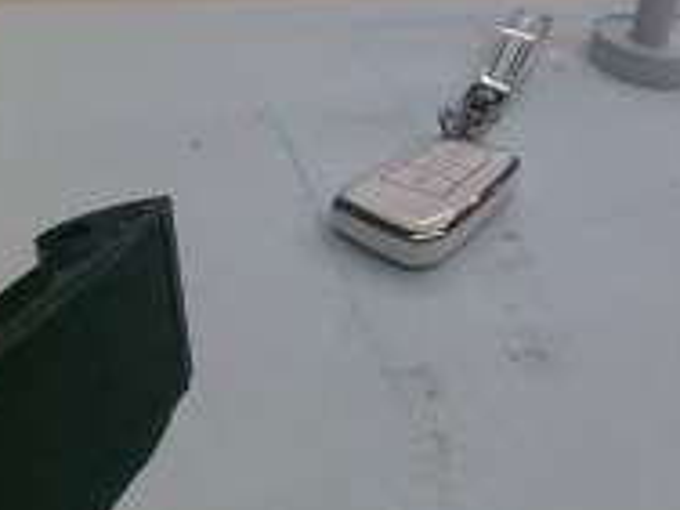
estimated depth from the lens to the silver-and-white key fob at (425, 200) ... 25.4 centimeters
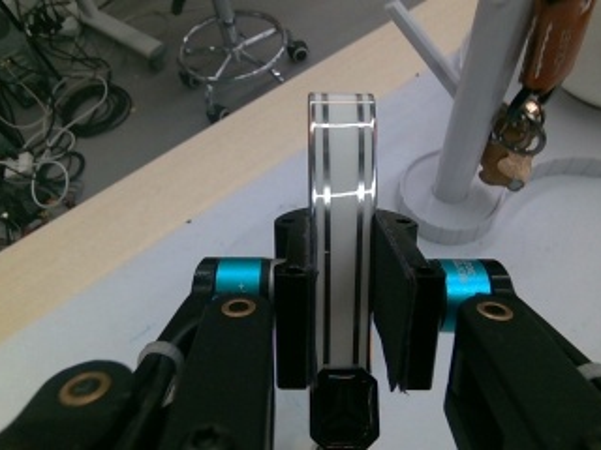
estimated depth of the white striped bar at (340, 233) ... 9.4 centimeters
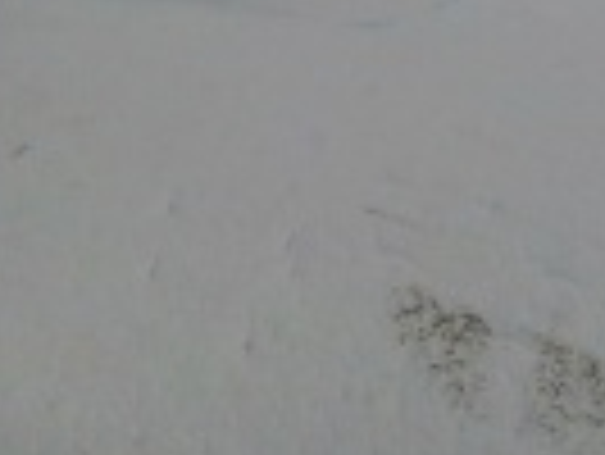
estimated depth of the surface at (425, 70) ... 24.7 centimeters
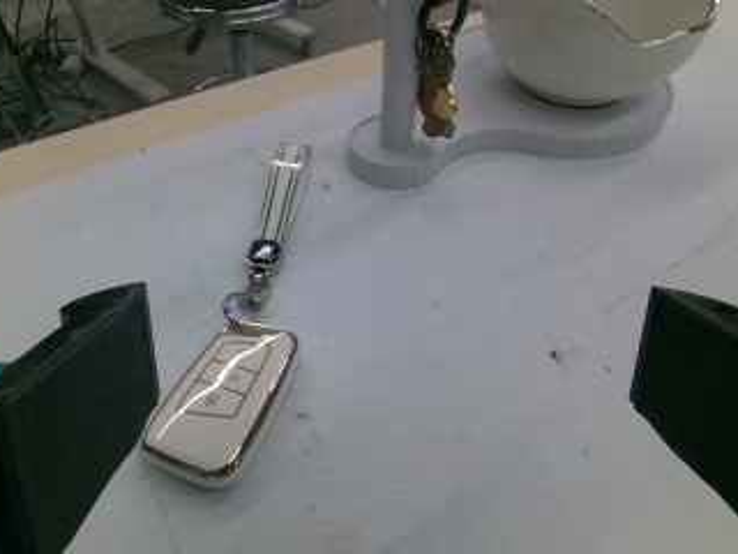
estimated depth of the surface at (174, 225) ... 27.1 centimeters
